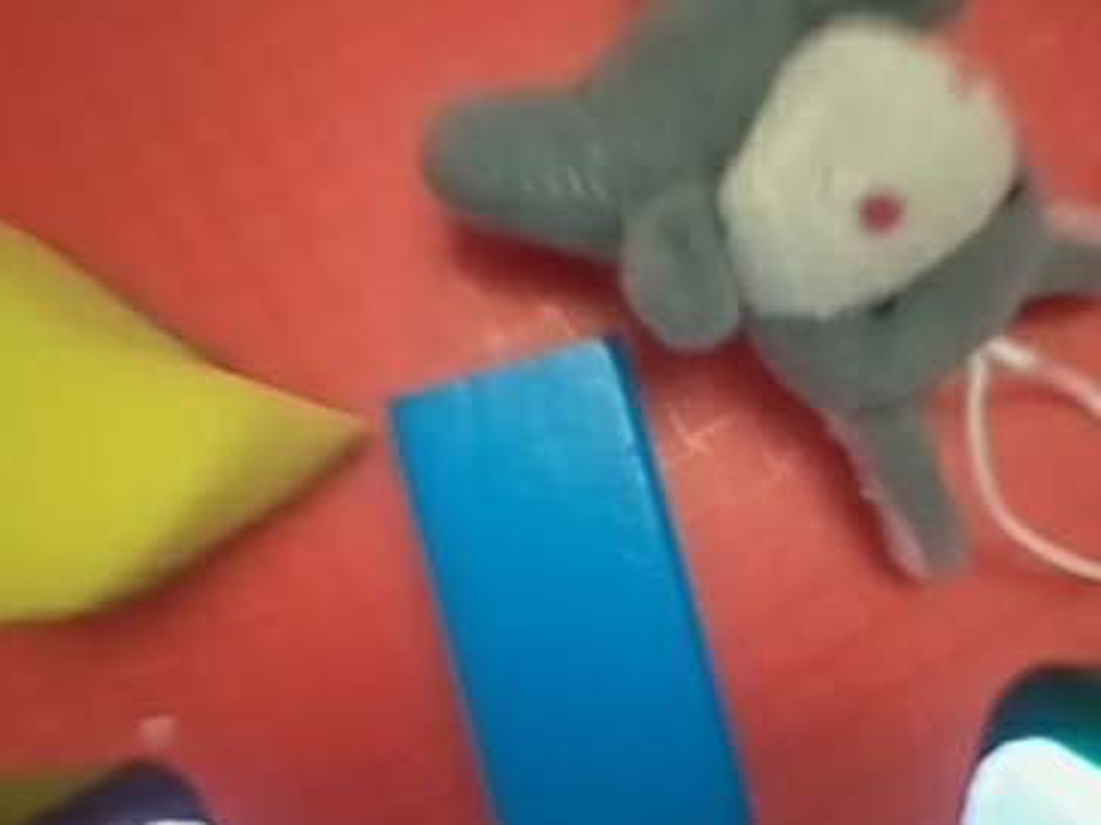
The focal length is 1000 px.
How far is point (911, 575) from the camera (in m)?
0.129
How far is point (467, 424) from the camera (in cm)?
11.5
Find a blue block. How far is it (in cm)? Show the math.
Pixel: (570, 614)
Edges: (449, 651), (688, 585)
Size in the image = √((688 - 449)² + (651 - 585)²) = 248 px
Physical size ≈ 2.8 cm
Distance from the camera = focal length × physical size / size in the image = 1000 × 2.8 / 248 = 11.3 cm
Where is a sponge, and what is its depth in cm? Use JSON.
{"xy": [1, 394], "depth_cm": 10.3}
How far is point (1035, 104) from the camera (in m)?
0.134
